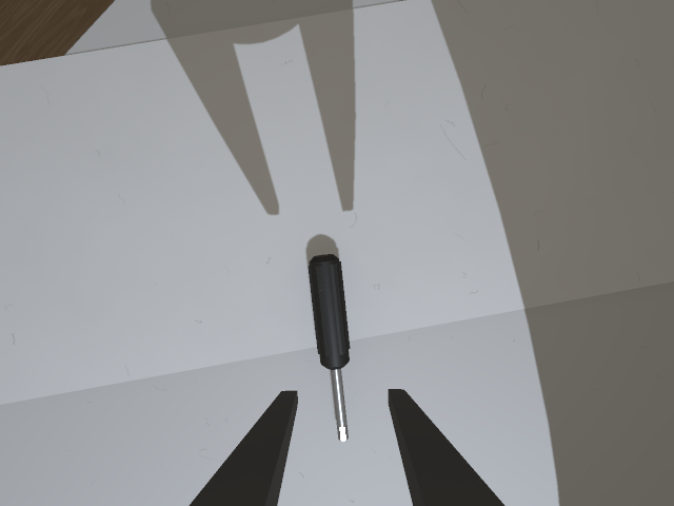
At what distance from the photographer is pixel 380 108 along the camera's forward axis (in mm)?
229

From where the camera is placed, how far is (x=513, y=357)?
24.7 cm

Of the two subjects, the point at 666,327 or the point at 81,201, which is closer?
the point at 81,201

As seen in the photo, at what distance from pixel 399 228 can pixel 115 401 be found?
0.725 feet

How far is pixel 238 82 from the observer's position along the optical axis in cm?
22.4

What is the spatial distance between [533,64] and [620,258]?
5.56 inches

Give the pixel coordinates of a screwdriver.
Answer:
[331,327]

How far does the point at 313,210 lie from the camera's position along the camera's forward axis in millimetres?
232

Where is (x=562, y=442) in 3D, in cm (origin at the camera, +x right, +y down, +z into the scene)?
(15.9, 13.3, 25.4)

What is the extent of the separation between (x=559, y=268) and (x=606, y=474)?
155 mm

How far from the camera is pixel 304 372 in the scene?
0.796 ft

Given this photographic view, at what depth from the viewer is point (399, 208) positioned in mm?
234

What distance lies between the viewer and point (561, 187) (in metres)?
0.237

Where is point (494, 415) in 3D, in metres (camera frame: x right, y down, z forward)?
(0.110, 0.113, 0.250)

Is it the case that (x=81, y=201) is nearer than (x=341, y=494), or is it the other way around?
(x=81, y=201)

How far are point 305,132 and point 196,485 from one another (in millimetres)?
248

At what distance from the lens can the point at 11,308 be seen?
230mm
